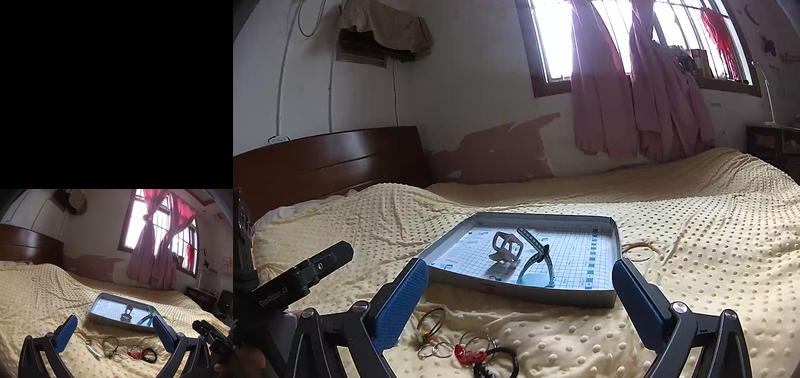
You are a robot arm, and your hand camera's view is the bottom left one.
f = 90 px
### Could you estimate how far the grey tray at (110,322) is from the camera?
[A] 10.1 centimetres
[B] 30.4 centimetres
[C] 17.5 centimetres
B

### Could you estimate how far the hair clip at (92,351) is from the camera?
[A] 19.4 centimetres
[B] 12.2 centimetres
A

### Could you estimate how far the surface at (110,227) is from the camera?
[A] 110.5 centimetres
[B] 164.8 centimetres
A

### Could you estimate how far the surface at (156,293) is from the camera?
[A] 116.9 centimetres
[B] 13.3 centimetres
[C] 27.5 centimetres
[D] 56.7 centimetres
A

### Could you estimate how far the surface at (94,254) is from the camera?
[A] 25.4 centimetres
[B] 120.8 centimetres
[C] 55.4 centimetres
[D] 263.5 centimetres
B

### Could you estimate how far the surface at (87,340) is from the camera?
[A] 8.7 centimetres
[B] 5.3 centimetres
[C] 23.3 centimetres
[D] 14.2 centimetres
C

